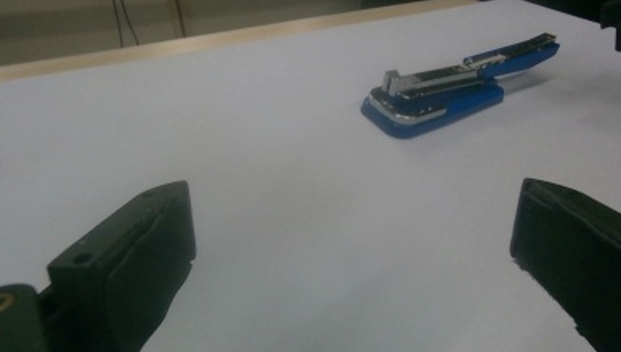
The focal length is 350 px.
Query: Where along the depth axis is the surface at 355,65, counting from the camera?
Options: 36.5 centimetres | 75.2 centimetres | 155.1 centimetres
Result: 36.5 centimetres
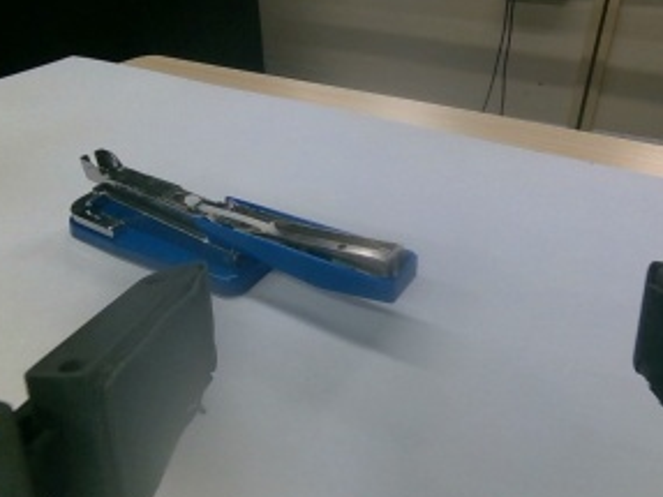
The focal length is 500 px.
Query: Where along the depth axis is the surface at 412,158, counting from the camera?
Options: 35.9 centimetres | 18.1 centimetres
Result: 35.9 centimetres
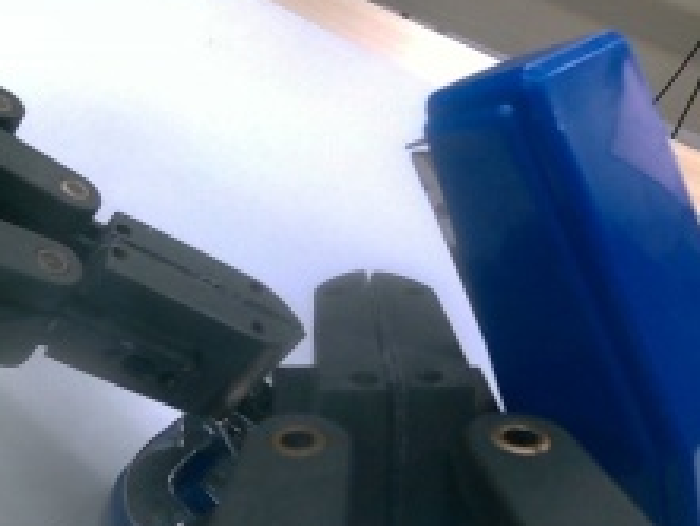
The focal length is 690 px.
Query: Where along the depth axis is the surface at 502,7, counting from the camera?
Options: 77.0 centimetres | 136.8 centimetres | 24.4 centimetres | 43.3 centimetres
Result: 136.8 centimetres
